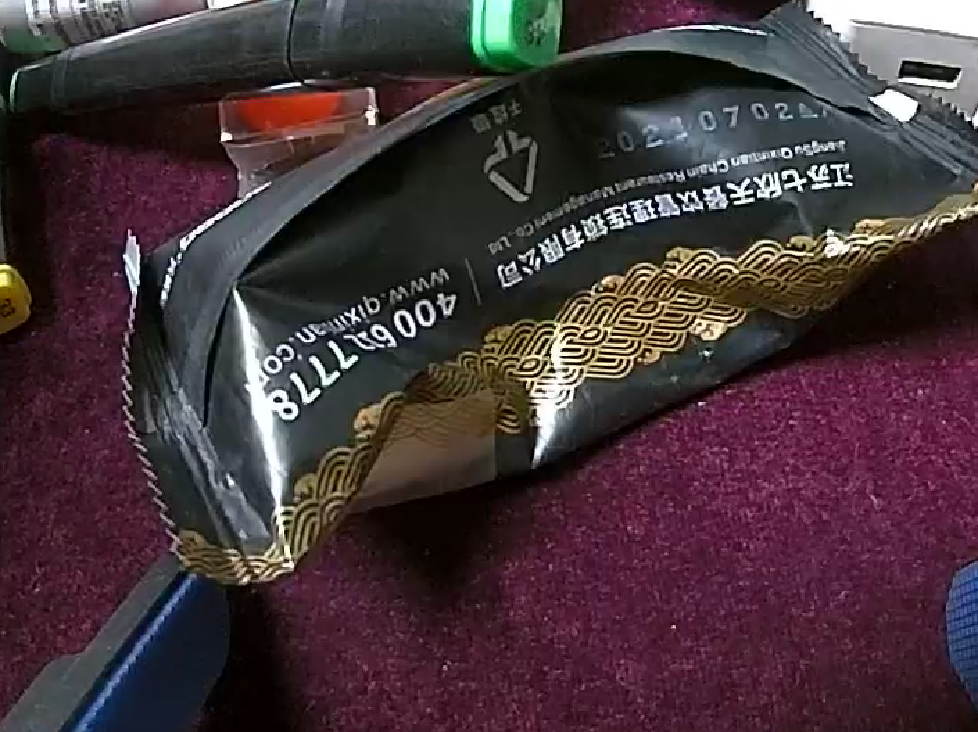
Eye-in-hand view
- Could you tell me the width of the black snack packet?
- 0.049 metres.
- how far away is the black snack packet from the camera in this shot
- 0.102 metres.
